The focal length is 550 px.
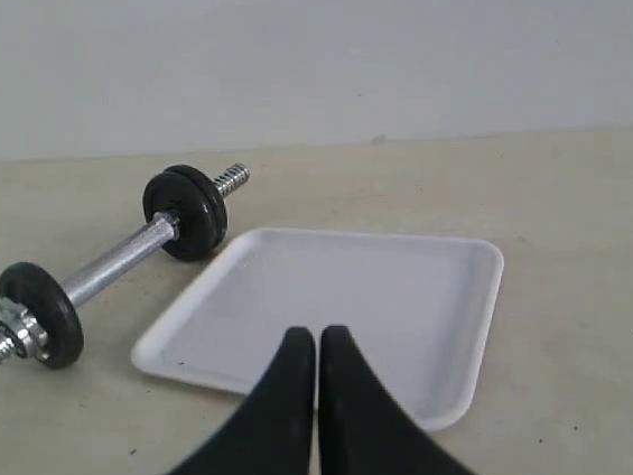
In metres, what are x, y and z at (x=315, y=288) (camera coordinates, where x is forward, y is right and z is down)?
(0.467, -0.001, 0.043)

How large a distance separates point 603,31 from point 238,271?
427 mm

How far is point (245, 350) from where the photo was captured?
16.62 inches

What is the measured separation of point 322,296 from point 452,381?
139 millimetres

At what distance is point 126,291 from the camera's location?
1.754 ft

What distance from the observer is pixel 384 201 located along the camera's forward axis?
0.570 meters

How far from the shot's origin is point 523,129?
627mm

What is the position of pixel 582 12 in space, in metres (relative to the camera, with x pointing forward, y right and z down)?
(0.536, 0.261, -0.221)

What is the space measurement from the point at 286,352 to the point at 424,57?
574 millimetres

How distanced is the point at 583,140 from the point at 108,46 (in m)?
0.614

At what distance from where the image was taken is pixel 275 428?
78 millimetres

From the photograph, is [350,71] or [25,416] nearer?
[25,416]

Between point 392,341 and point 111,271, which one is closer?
point 392,341

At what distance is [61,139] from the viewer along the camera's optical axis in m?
0.898

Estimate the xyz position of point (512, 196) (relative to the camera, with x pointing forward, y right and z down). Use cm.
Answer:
(52.2, 18.6, -3.9)

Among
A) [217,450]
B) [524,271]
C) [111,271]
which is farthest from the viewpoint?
[111,271]

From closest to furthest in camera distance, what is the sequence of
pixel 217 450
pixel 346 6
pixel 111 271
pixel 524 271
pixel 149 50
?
pixel 217 450 → pixel 524 271 → pixel 111 271 → pixel 346 6 → pixel 149 50

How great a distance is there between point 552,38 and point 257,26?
33.4 centimetres

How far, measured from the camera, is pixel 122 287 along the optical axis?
54.4 cm

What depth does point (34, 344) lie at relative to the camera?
0.419 m

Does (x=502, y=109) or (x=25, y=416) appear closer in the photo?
(x=25, y=416)

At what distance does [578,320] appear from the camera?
0.372m

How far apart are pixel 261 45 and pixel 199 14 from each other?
0.086 m
